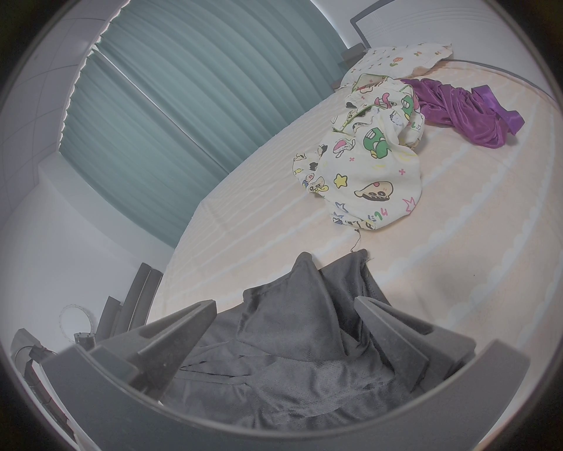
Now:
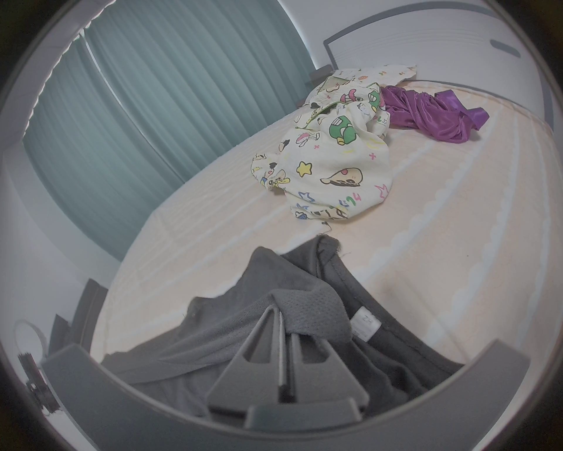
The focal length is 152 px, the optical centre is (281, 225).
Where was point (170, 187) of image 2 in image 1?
[214, 177]
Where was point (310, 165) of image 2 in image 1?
[345, 177]
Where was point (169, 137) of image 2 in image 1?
[210, 132]
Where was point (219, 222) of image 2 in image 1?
[267, 219]
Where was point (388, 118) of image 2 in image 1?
[422, 123]
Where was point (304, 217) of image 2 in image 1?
[340, 222]
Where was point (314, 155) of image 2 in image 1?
[349, 168]
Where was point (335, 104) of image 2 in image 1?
[370, 107]
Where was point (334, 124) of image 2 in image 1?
[368, 137]
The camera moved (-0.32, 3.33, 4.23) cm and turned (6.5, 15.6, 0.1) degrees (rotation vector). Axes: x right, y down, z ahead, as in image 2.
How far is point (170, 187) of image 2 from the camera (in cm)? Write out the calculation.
Same point in image 1: (214, 177)
Lens distortion: too large to triangulate
Depth ≈ 133.3 cm
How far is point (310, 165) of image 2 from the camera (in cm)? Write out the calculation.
Same point in image 1: (345, 177)
Lens distortion: small
With the camera's turn undone = (345, 177) rotated by (-6.5, -15.6, -0.1) degrees = (299, 198)
Parallax in y = 198 - 165 = 33 px
Pixels from centre = 198 - 225 = -27 px
Depth = (focal length · move down - pixels from centre · move ahead) / parallax = (152 · 3.33 - (-27) · 4.23) / 33 = (506.16 - (-114.21)) / 33 = 620.37 / 33 = 18.8 cm
